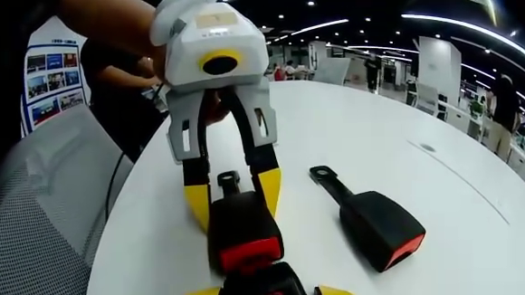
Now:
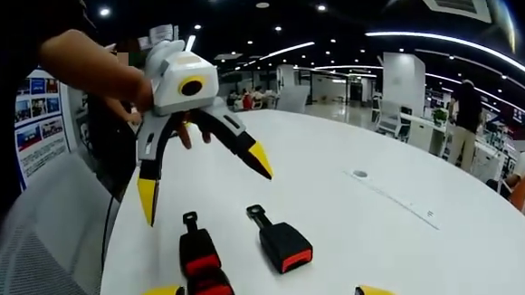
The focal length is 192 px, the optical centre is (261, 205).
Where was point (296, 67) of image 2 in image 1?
[329, 44]
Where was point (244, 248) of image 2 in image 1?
[317, 225]
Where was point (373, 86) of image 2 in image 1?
[407, 70]
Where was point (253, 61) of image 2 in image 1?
[285, 36]
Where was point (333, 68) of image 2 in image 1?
[367, 48]
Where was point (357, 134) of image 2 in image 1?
[406, 110]
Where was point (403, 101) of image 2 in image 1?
[439, 88]
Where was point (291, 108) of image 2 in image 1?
[331, 81]
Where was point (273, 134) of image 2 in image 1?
[318, 99]
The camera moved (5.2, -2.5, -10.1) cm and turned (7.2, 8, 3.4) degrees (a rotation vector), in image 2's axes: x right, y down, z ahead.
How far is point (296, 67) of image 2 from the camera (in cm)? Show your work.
Match in image 1: (329, 44)
Lens distortion: too large to triangulate
Depth by eye ≈ 534.1 cm
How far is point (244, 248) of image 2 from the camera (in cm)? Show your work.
Match in image 1: (317, 225)
Lens distortion: small
Without the rotation = (317, 225) rotated by (-7.2, -8, -3.4) degrees = (291, 246)
Shift in x = 291 − 244 = 47 px
Pixels from centre = 291 − 261 = 30 px
Depth = (focal length × move right − pixels from centre × move ahead) / shift = (192 × 5.2 − 30 × (-10.1)) / 47 = (998.4 − (-303)) / 47 = 1301.4 / 47 = 27.7 cm
